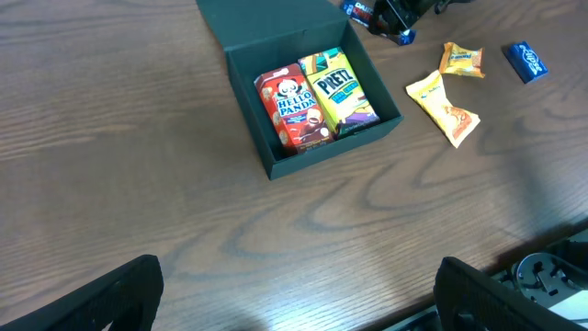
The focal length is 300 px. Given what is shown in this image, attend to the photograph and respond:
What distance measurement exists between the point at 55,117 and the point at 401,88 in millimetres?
554

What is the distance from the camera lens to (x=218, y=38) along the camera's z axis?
43.2 cm

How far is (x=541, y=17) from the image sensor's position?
2.032 feet

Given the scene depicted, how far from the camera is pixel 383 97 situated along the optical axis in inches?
17.58

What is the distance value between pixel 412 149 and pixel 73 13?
60.8cm

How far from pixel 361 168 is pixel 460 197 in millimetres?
169

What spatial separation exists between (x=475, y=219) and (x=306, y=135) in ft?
0.991

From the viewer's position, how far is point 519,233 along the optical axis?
0.473m

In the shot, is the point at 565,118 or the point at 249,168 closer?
the point at 249,168

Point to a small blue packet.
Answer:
[527,60]

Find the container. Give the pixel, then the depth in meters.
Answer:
(335, 147), 0.416 meters

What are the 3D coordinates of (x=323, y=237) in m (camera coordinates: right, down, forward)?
(0.040, 0.105, 0.435)

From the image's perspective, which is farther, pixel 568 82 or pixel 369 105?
pixel 568 82

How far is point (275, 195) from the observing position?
0.445 m

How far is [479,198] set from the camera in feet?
1.582

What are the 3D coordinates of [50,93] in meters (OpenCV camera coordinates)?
(-0.373, -0.110, 0.449)

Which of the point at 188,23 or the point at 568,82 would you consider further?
the point at 568,82

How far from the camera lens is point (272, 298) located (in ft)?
1.324

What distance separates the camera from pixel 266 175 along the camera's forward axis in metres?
0.451
